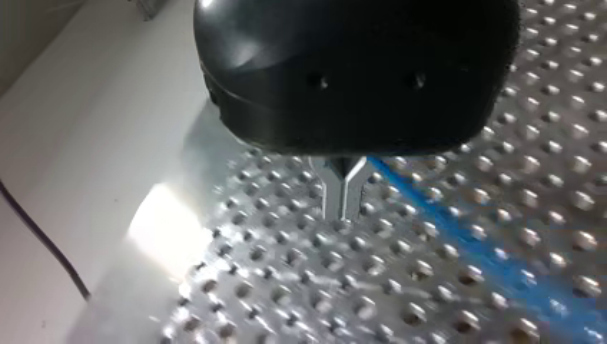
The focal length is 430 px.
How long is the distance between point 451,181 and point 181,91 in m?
1.60

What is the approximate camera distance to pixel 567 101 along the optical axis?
215 millimetres

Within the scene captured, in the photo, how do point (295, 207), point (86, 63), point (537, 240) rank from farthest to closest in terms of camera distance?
point (86, 63) > point (295, 207) > point (537, 240)

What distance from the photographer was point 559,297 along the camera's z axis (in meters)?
0.16

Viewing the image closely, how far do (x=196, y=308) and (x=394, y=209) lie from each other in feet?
0.35

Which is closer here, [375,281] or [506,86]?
[375,281]

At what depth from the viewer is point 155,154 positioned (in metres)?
1.47

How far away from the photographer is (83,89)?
74.82 inches

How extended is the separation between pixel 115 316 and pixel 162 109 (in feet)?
4.93

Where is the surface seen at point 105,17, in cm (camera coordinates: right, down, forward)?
(-108.7, -89.6, 233.7)

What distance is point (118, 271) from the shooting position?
9.63 inches

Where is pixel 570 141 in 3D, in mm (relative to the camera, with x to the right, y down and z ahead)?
(121, -20, 202)

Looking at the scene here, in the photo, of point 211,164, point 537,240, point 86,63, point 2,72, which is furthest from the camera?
point 86,63

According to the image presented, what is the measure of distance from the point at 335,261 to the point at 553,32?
0.600 ft

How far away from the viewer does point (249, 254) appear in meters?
0.22

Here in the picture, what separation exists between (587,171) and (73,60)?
238.1 centimetres

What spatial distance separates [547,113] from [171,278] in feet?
0.68

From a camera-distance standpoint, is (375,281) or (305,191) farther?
(305,191)

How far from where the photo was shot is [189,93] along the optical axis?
64.60 inches

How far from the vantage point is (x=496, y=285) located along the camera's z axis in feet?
0.57

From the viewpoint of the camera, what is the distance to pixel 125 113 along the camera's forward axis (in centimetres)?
167.7

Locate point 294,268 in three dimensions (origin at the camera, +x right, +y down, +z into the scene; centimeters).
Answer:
(-0.7, 4.0, 20.9)
